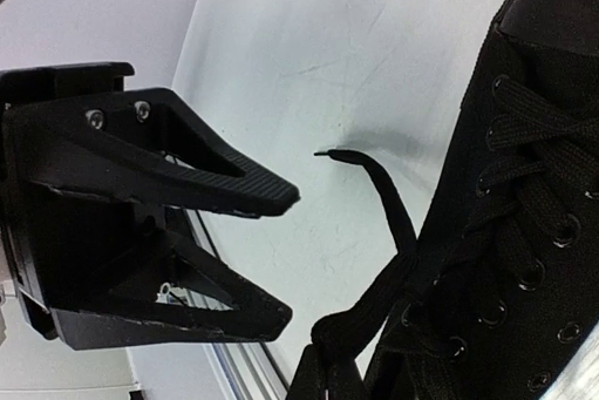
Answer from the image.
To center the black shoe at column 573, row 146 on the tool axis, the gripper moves 65 mm right and 46 mm up.
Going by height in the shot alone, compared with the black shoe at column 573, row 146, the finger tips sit lower.
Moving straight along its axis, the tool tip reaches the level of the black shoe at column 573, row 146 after 27 mm.
